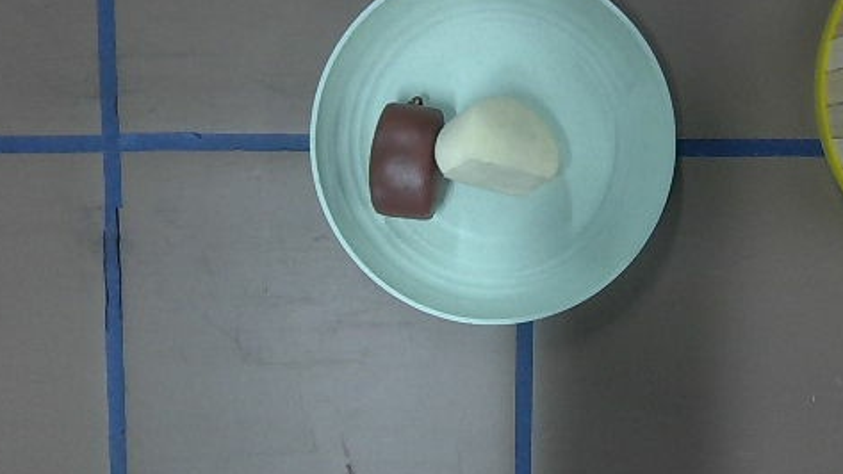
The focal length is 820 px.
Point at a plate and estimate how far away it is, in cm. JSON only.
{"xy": [466, 32], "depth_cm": 46.8}
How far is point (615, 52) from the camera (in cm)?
45.8
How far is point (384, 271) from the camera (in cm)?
46.3
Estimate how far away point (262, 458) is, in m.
0.493
